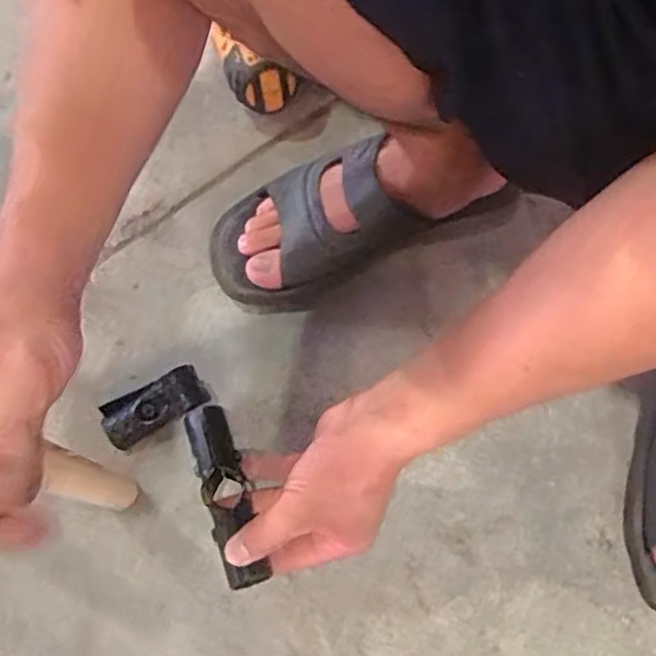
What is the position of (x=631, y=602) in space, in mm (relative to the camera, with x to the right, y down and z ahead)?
(238, 214, 475)

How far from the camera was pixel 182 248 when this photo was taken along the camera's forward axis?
60.6 cm

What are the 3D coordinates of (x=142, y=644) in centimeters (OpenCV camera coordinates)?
(-13.7, 23.4, 46.2)

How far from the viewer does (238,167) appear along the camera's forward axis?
63.6 cm

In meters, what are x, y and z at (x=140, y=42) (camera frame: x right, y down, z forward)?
(-0.097, -0.148, 0.362)

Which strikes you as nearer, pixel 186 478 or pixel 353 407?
pixel 353 407

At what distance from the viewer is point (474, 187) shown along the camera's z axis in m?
0.56

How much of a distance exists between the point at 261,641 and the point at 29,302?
12.11 inches

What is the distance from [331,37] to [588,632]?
44.3 cm

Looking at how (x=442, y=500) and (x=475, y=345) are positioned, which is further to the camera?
(x=442, y=500)

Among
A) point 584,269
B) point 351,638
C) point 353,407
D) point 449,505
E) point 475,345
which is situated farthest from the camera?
point 449,505

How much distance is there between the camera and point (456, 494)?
0.51m

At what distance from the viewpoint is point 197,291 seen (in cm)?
58.9

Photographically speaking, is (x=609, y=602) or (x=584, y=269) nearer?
(x=584, y=269)

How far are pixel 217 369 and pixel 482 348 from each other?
268mm

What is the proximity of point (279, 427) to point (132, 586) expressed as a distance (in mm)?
165

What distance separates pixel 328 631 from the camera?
0.46 meters

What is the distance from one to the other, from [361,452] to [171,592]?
20.5 centimetres

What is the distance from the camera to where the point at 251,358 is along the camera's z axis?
55.7 centimetres

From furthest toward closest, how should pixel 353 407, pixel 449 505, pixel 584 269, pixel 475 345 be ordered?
pixel 449 505, pixel 353 407, pixel 475 345, pixel 584 269

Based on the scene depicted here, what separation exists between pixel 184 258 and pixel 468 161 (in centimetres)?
26.4

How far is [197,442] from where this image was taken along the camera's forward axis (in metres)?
0.48

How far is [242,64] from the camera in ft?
2.03
